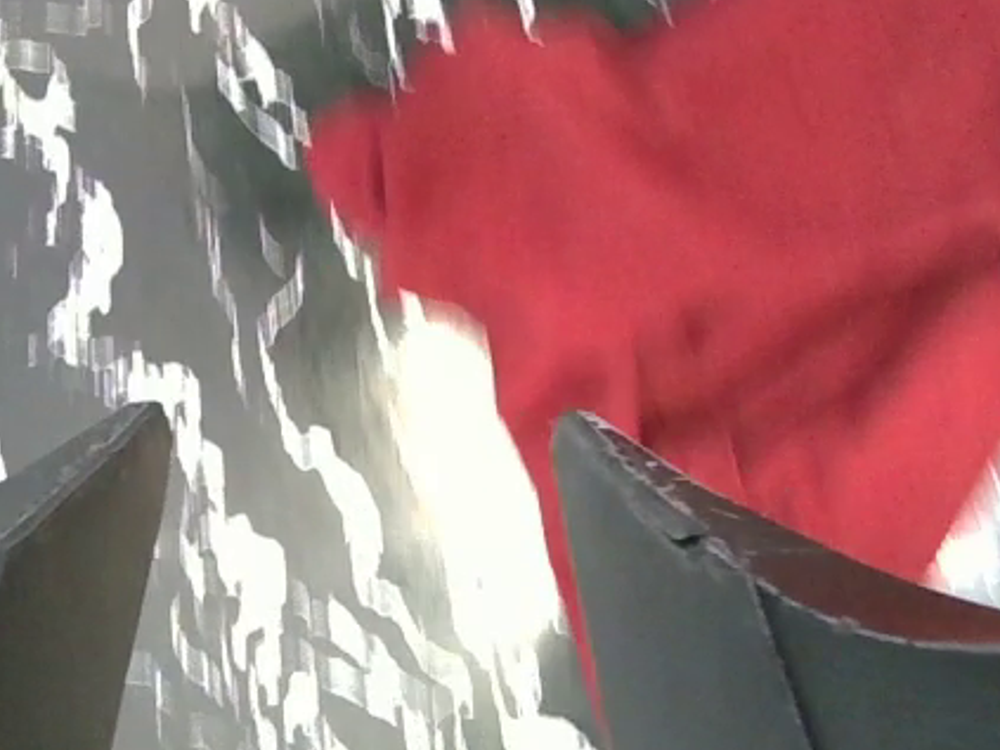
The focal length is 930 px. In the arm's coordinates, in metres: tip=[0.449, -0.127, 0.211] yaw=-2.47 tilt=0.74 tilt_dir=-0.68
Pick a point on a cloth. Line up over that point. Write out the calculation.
Cloth: at (797, 230)
Where the gripper would land: (468, 289)
Error right in the image ≈ 0.113 m
Error up in the image ≈ 0.024 m
Image right, in the arm's axes = (cos(yaw), sin(yaw)) = (cos(-2.47), sin(-2.47)) = (-0.783, -0.622)
Image up, in the arm's axes = (-sin(yaw), cos(yaw)) = (0.622, -0.783)
Move = error right × image right + error up × image up = 0.113 × (-0.783, -0.622) + 0.024 × (0.622, -0.783) = (-0.074, -0.089) m
New position = tip + move = (0.449, -0.127) + (-0.074, -0.089) = (0.375, -0.216) m
Distance to move = √((-0.074)² + (-0.089)²) = 0.116 m
Lined up before the move (within 0.02 m)? 0.116 ≥ 0.02, so no
